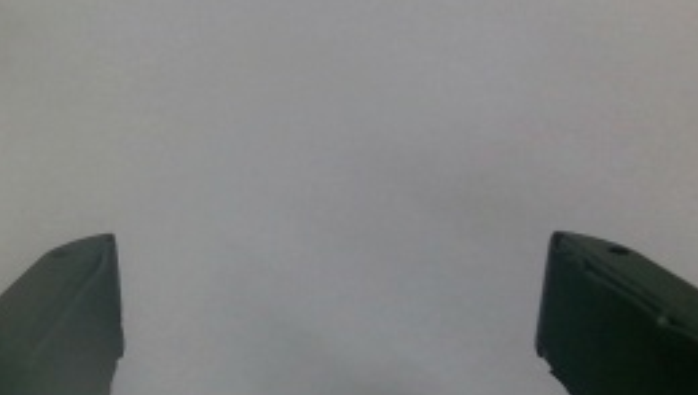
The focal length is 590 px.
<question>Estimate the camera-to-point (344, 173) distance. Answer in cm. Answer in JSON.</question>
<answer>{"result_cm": 18.9}</answer>
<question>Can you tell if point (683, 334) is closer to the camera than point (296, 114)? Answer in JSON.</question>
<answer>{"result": true}</answer>
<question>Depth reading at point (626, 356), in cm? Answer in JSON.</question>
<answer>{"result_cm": 8.1}</answer>
